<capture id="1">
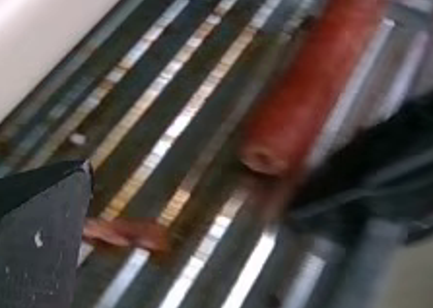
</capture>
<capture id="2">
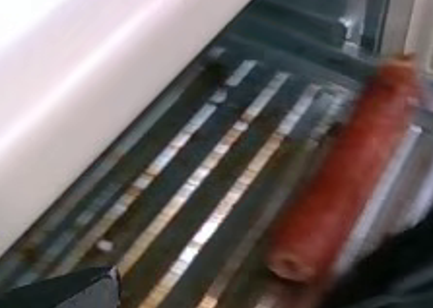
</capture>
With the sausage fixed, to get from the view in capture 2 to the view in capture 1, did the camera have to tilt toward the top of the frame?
No
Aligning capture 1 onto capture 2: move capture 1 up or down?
Down
